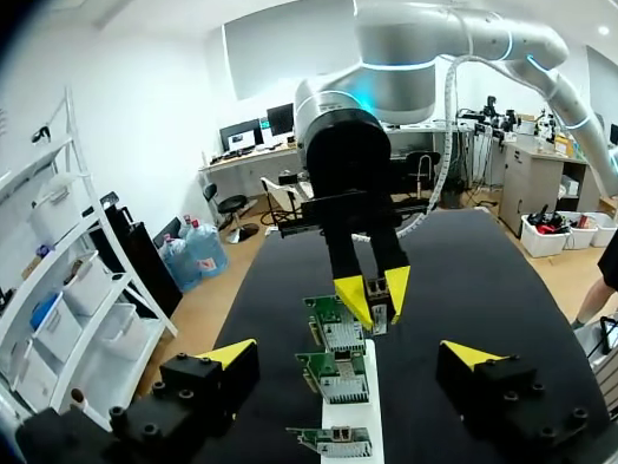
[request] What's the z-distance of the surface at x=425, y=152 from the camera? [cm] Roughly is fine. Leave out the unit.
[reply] 190
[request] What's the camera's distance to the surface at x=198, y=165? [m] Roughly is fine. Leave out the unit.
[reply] 2.61
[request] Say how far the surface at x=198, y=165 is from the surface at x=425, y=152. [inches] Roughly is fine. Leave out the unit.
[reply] 93
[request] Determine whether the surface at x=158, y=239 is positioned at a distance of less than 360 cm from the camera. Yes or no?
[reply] yes
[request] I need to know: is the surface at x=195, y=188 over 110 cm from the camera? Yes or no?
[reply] yes
